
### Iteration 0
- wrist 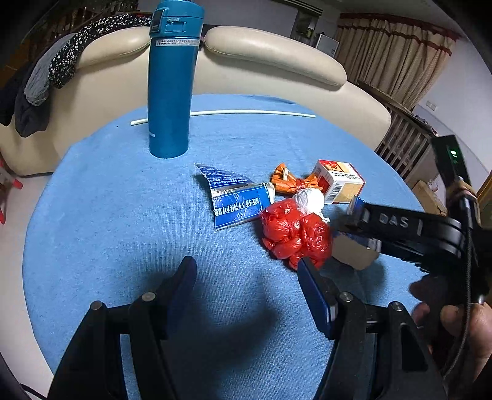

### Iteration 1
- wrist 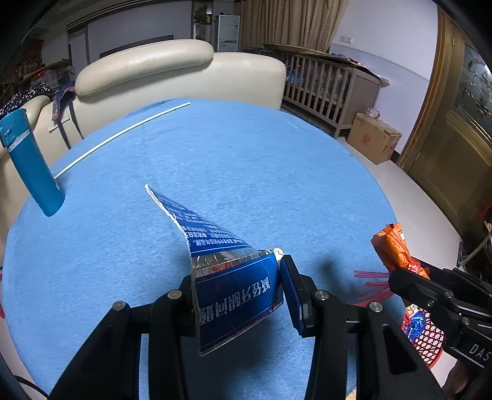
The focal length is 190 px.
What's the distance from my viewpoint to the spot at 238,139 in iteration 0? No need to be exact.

0.33m.

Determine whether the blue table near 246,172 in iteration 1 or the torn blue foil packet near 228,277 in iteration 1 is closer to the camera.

The torn blue foil packet.

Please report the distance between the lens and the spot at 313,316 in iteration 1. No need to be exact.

0.07m.

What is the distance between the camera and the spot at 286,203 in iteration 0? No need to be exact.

0.17m.

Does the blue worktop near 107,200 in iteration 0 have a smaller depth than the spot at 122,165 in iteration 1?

Yes.

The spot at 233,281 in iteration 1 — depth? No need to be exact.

0.08m.

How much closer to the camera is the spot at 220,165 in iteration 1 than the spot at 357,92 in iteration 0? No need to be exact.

0.25m.

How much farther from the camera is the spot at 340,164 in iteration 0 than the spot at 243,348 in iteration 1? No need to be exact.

0.12m.

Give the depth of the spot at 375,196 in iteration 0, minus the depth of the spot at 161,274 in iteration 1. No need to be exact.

0.14m.

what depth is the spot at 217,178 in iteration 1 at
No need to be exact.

0.30m.

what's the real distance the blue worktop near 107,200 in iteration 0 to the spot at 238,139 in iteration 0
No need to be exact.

0.24m.

